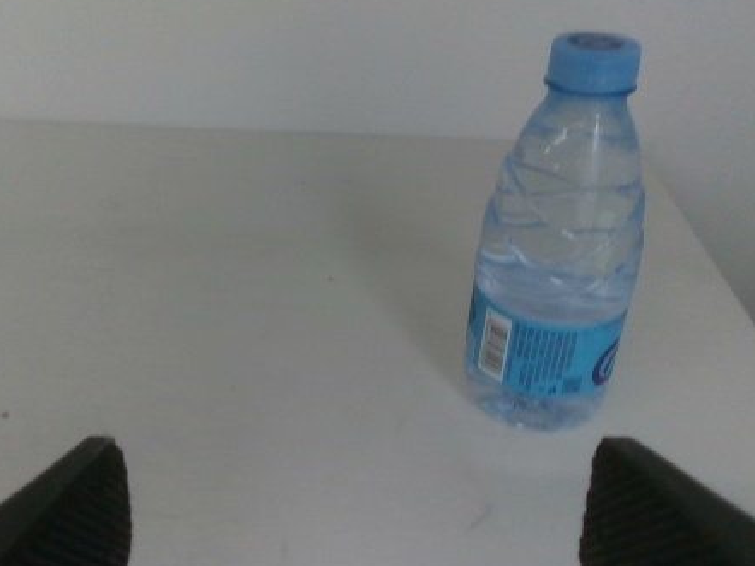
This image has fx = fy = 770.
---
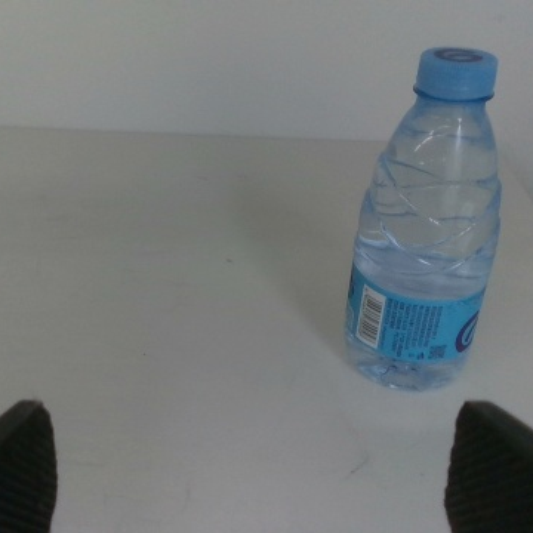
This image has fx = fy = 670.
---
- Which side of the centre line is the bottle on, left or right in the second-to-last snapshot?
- right
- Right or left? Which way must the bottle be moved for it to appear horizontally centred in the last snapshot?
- left
